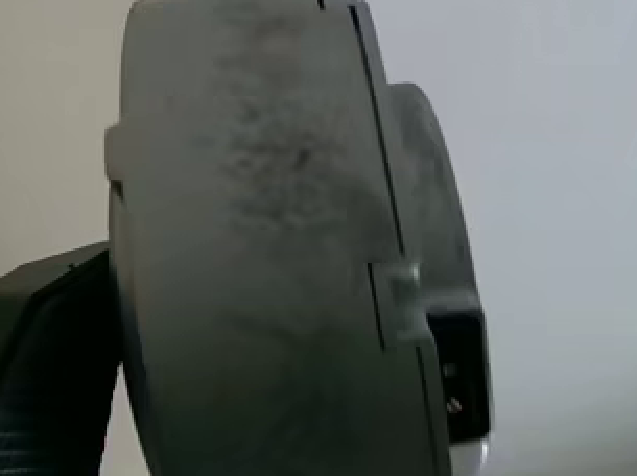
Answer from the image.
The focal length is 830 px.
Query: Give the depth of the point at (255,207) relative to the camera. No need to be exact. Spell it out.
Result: Eight centimetres.
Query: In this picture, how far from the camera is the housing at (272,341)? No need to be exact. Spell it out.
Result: Eight centimetres.
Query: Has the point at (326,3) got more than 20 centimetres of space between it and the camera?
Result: No.
